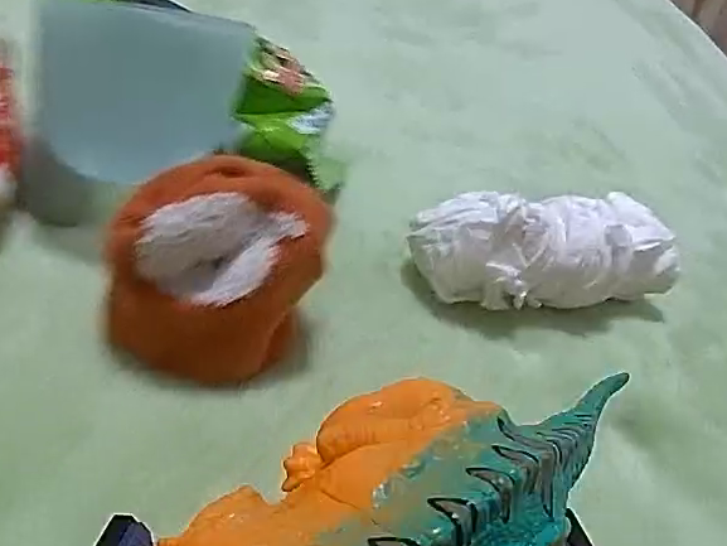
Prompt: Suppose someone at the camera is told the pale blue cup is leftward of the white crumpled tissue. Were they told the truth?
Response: yes

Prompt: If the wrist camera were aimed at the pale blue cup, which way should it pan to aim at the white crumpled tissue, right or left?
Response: right

